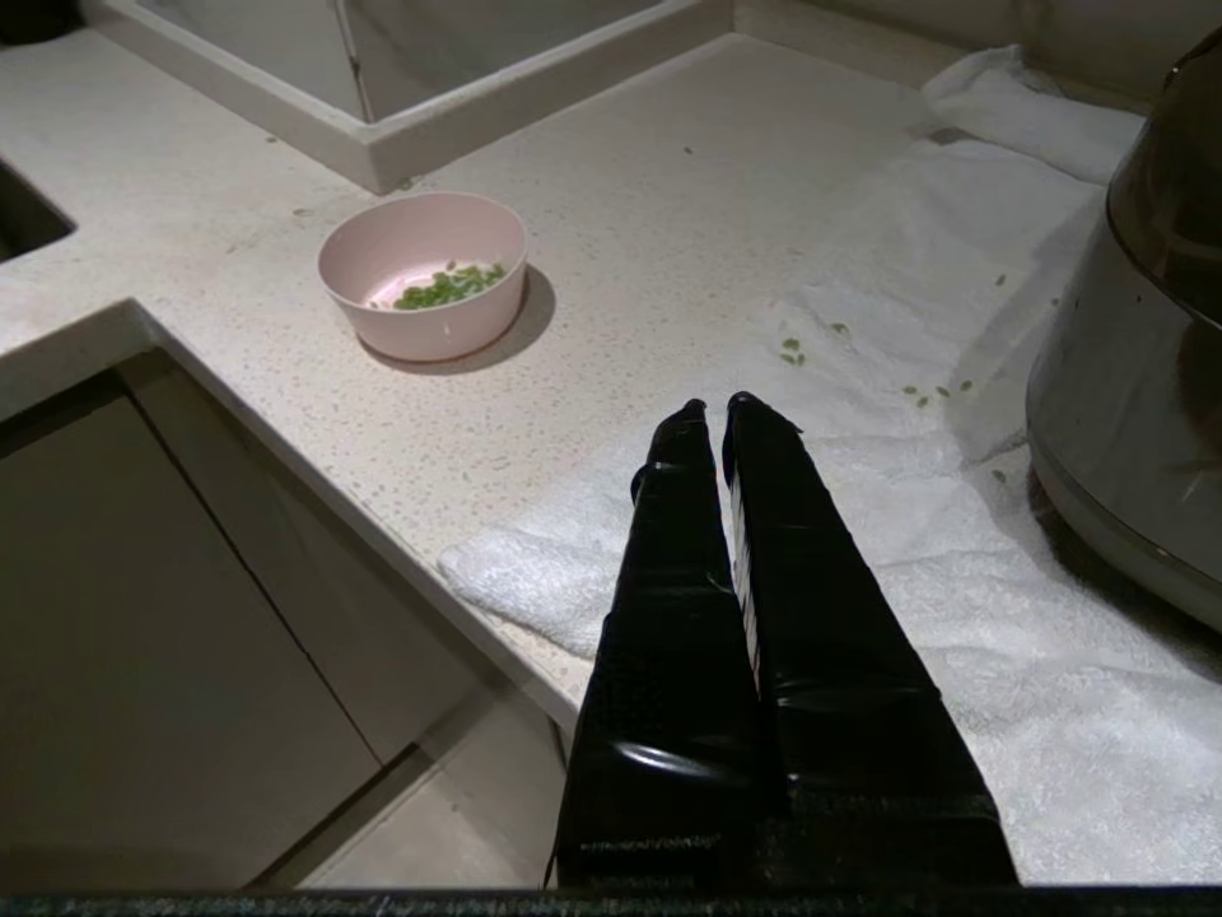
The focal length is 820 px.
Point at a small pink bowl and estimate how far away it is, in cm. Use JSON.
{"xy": [438, 227], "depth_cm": 51.5}
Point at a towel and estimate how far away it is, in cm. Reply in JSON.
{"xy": [1179, 766], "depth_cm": 29.7}
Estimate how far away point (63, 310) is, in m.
0.51
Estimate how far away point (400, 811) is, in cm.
112.2
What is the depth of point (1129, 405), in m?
0.28
